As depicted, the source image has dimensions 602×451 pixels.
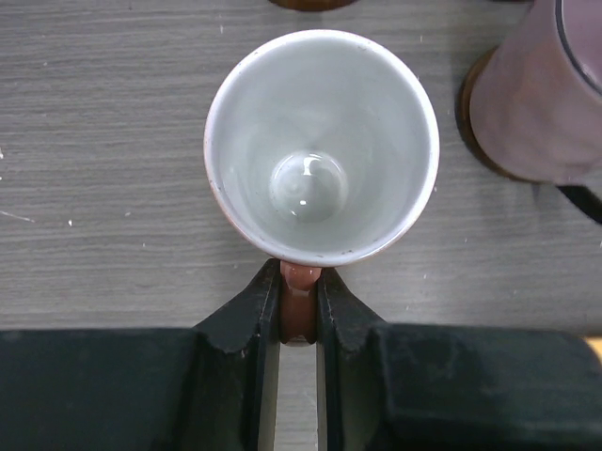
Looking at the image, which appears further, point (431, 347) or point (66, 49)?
point (66, 49)

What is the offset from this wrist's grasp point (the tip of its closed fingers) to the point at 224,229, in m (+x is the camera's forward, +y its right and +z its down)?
(0.074, -0.044, -0.015)

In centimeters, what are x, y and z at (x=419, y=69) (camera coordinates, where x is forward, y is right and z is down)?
(23.0, 7.5, -9.9)

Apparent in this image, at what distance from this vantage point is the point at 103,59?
23.6 centimetres

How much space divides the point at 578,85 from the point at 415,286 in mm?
125

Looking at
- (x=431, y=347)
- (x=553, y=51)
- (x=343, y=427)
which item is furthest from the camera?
(x=553, y=51)

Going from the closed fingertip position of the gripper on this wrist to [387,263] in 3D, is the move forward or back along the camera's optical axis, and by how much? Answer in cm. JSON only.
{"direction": "forward", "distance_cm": 6.9}

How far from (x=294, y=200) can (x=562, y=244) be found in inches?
6.72

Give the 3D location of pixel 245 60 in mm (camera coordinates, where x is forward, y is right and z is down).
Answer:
(104, -16, -47)

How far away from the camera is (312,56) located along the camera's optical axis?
0.364 feet

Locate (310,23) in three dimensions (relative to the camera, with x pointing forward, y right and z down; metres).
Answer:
(0.235, 0.006, -0.130)

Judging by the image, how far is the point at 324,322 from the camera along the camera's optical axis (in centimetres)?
8.6

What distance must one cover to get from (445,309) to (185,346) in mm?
207

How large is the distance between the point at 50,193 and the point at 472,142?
0.861 feet

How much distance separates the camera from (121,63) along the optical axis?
0.236 meters

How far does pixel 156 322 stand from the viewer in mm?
218

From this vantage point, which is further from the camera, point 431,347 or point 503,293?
point 503,293

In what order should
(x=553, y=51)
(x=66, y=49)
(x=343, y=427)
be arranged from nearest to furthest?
(x=343, y=427)
(x=553, y=51)
(x=66, y=49)

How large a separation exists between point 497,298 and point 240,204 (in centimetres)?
17.4

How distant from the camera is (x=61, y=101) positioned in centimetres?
23.4

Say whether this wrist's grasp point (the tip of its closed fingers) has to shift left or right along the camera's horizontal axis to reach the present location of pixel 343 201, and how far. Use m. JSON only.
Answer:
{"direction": "right", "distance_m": 0.020}

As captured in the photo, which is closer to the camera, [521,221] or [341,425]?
[341,425]

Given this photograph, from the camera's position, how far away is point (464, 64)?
230 mm

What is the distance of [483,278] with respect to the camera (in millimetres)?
216

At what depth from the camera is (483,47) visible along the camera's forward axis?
23.1 cm

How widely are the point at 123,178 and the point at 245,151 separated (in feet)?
0.450

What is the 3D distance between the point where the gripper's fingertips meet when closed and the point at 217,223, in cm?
9.1
